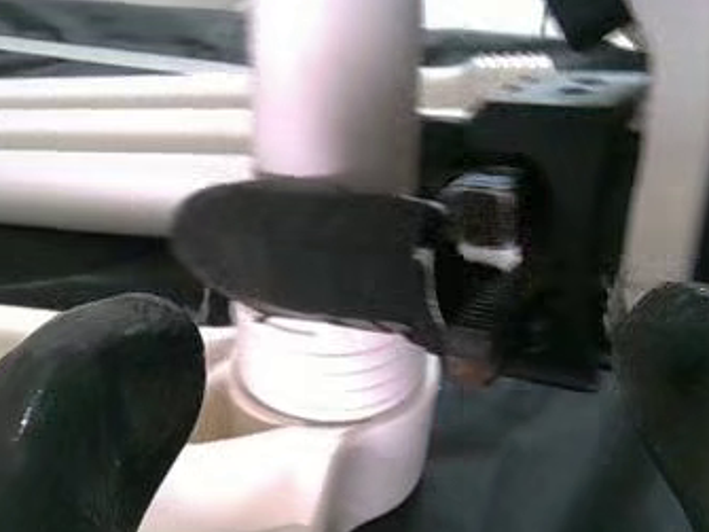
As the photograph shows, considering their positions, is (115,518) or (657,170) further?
(657,170)

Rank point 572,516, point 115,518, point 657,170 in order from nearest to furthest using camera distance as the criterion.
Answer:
point 115,518
point 657,170
point 572,516

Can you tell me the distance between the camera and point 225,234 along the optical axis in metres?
0.177

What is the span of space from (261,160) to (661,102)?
3.18 inches

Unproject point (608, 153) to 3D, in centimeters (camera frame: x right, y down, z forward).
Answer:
(4.2, -1.8, 14.3)

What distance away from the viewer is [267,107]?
0.575ft

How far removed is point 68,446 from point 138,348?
1.7cm

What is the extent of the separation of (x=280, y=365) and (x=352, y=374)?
0.017 m

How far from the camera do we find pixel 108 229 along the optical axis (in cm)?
33.0

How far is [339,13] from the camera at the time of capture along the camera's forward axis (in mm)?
163

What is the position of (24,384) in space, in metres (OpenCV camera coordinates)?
(-0.027, 0.010, 0.070)

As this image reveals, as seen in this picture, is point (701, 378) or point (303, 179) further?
point (303, 179)

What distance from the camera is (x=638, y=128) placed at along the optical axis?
14.4 centimetres

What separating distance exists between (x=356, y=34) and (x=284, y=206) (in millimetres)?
35

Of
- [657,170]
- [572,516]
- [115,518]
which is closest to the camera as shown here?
[115,518]

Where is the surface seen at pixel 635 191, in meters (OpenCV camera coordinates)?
(0.047, -0.012, 0.144)

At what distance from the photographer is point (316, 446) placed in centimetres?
20.1

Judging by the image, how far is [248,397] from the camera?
8.27 inches

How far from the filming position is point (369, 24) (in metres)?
0.164

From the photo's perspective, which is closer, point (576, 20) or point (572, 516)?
point (576, 20)

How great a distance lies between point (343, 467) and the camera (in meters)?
0.207

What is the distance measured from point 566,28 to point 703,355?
8.2 cm
